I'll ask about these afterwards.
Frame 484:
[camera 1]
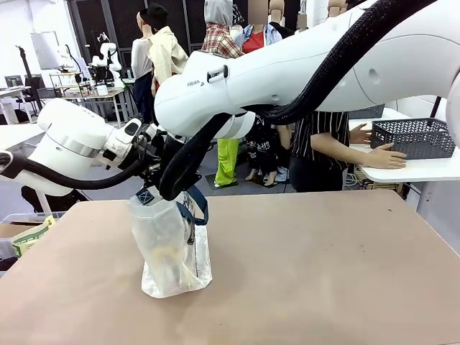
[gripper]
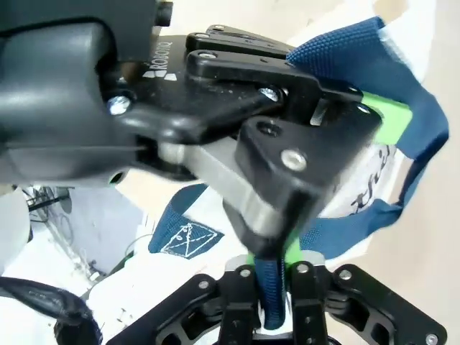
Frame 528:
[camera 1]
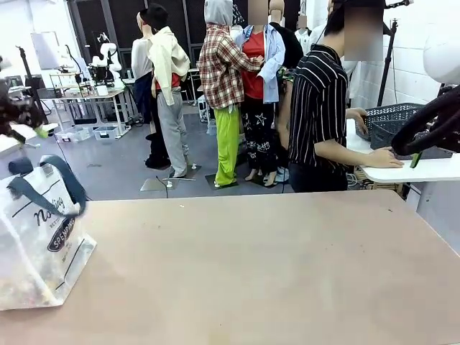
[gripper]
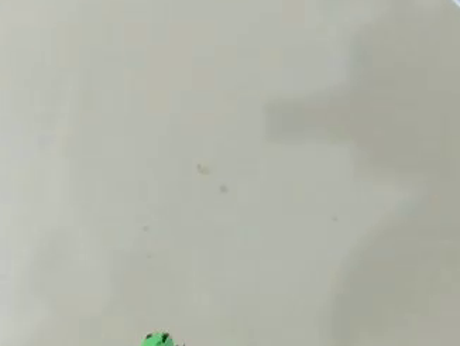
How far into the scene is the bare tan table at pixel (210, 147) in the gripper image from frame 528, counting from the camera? 39.2 centimetres.
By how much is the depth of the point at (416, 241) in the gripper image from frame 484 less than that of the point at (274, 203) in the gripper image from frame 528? 12.3 centimetres.
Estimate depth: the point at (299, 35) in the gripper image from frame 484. 31.3 centimetres.
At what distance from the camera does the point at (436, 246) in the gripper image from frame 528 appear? 35.6 centimetres.
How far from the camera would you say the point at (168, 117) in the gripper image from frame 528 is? 39.8 centimetres.
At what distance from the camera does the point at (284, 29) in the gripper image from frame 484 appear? 32.4 centimetres.
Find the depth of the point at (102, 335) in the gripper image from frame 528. 46.1 centimetres.
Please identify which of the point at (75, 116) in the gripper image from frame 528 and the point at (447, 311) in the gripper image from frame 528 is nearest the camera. The point at (447, 311) in the gripper image from frame 528.
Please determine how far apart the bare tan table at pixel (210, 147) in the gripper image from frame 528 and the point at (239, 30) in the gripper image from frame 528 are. 9.1 centimetres.
